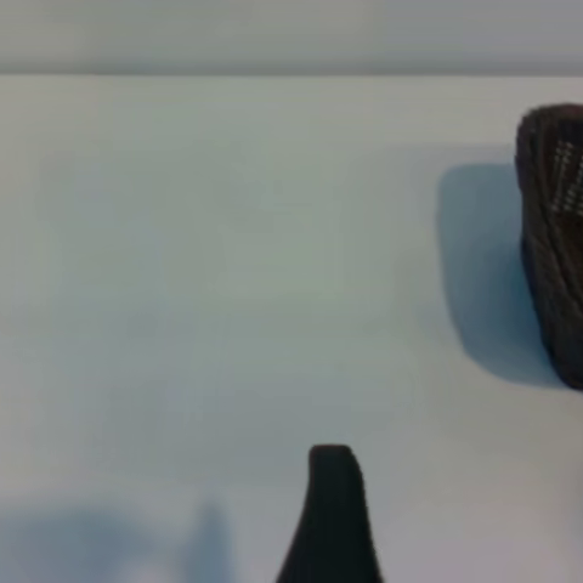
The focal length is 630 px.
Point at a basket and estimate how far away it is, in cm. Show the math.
Location: (570, 145)
Endpoints: (569, 105), (569, 385)
Size in the image = 385 - 105 = 280 px
Real size ≈ 18.7 cm
Distance from the camera = focal length * real size / size in the image = 630 * 18.7 / 280 = 42.1 cm
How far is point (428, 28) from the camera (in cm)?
57.1
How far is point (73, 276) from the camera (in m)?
0.440
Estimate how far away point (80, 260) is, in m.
0.448
